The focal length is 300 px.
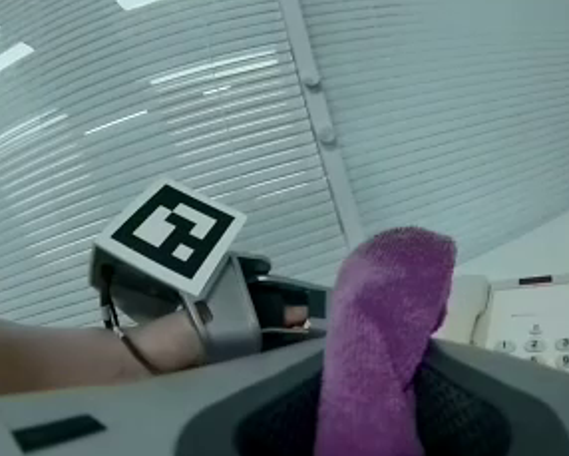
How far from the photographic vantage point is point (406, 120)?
55.4cm

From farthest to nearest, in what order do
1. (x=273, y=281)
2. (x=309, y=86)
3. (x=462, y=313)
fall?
(x=309, y=86), (x=462, y=313), (x=273, y=281)

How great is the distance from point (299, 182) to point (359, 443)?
0.516 m

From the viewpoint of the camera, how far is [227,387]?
7.6cm

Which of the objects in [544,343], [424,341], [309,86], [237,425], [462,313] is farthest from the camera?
[309,86]

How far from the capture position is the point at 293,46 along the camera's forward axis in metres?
0.504

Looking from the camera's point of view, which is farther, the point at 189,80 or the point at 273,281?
the point at 189,80

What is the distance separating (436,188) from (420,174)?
48 mm

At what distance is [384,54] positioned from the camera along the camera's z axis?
53.4cm

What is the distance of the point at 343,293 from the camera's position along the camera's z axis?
0.306 feet

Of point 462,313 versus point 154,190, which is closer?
point 154,190

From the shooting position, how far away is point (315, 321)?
0.181 meters

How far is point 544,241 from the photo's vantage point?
47.7cm

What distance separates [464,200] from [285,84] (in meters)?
0.453

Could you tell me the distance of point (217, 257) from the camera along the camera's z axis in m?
0.175

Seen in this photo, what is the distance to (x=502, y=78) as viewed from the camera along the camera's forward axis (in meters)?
0.527

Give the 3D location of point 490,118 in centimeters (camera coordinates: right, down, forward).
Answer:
(46.2, -24.6, 54.4)

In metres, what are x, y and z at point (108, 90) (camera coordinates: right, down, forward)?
(-0.359, -0.250, 0.547)

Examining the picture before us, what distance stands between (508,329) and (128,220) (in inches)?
13.33

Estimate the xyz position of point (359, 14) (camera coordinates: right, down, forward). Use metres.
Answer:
(0.135, -0.447, 0.522)

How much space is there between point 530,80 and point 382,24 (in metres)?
0.416

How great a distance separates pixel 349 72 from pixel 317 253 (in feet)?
1.209

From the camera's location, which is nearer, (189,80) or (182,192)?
(182,192)
